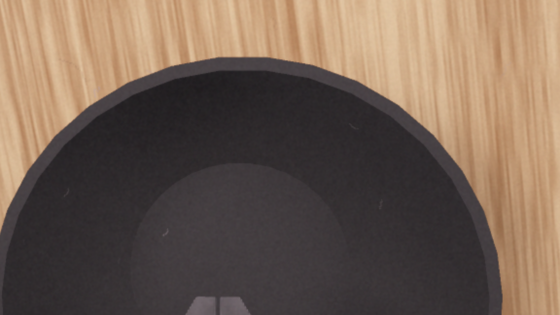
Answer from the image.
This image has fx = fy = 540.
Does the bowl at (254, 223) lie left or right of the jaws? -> right
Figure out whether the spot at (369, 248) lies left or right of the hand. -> right
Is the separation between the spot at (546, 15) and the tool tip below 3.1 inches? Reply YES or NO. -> NO
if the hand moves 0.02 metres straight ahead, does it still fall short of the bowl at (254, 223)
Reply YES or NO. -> YES
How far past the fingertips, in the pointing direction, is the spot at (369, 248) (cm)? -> roughly 3.2 centimetres
